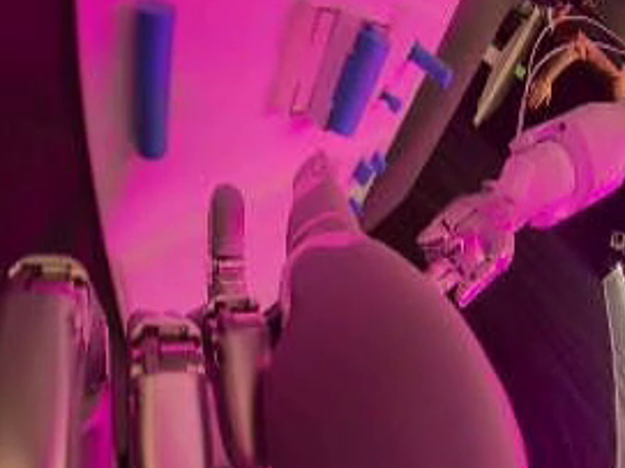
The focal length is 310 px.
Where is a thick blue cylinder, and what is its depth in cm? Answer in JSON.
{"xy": [153, 17], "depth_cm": 8.2}
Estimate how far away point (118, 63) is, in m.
0.095
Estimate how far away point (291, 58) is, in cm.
15.8
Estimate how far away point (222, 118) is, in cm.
15.3
